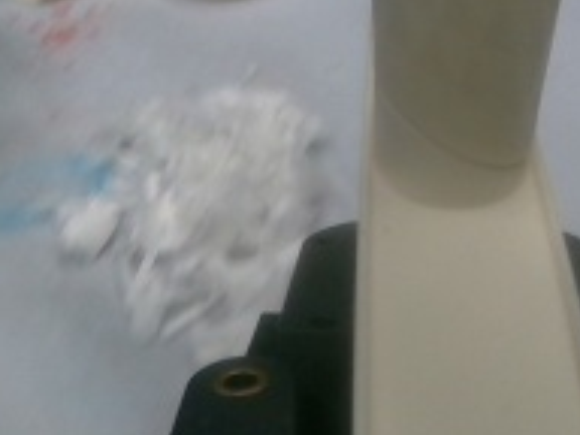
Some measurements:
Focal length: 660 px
[request] From this vantage point, how far off is point (152, 70) (mm)?
[reply] ~363 mm
[request] From this vantage point, how far off is point (403, 222) (mm)?
[reply] ~91 mm
[request] From this vantage point, how far off is point (261, 197) (mm)?
[reply] ~284 mm
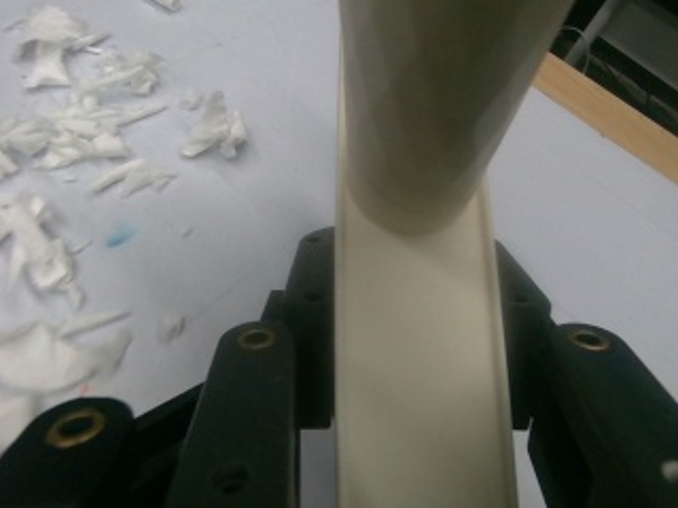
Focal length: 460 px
[request] From this vantage point, how far off is point (674, 170) (mm)?
[reply] ~319 mm
[request] From this vantage point, how far off is point (47, 125) (mm)?
[reply] ~207 mm
[request] From this vantage point, how far off is point (308, 299) (mm)?
[reply] ~85 mm
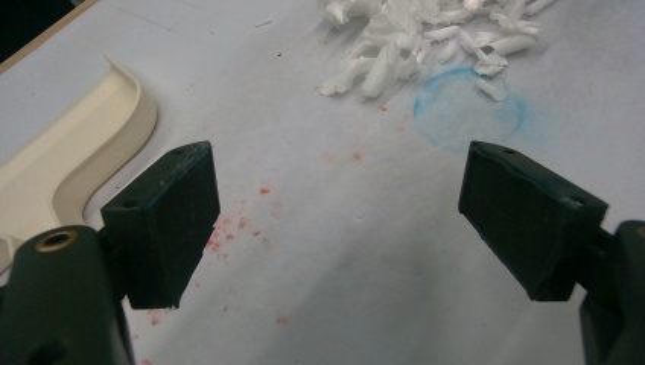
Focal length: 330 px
[request] From this vantage point, how far off is point (168, 209) (mm)?
[reply] ~75 mm
[request] From this vantage point, how far off is point (429, 43) (mm)?
[reply] ~171 mm
[request] From this vantage point, how far off is point (590, 130) (mm)?
[reply] ~125 mm
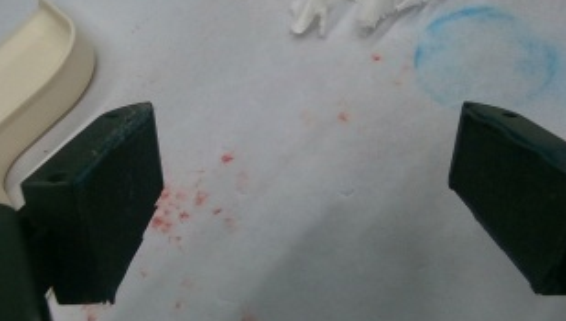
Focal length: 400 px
[request] From this vantage point, how far off is point (332, 79) (mm)?
[reply] ~153 mm
[request] From this vantage point, how far off is point (182, 103) (mm)?
[reply] ~171 mm
[request] From this vantage point, how far off is point (535, 129) (mm)?
[reply] ~81 mm
